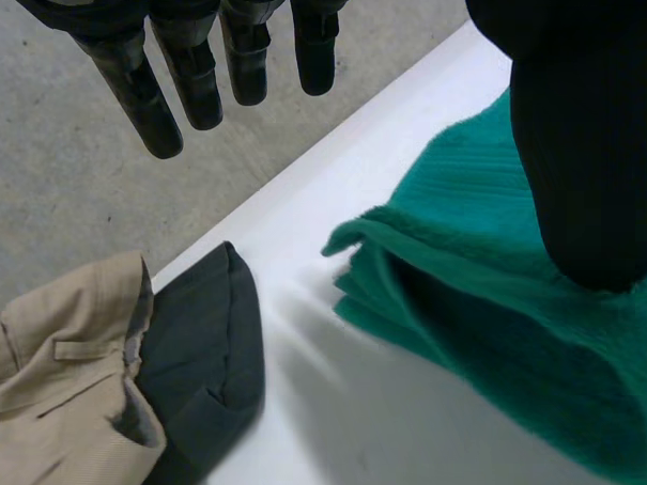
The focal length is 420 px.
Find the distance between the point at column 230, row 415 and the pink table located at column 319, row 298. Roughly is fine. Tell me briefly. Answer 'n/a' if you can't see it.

n/a

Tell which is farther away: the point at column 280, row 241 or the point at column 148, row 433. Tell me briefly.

The point at column 280, row 241, I'd say.

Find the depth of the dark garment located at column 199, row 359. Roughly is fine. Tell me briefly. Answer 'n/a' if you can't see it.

Close to 0.27m.

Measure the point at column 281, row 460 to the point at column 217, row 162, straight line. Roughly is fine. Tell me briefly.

~0.51m

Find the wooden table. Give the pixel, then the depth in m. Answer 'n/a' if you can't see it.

n/a

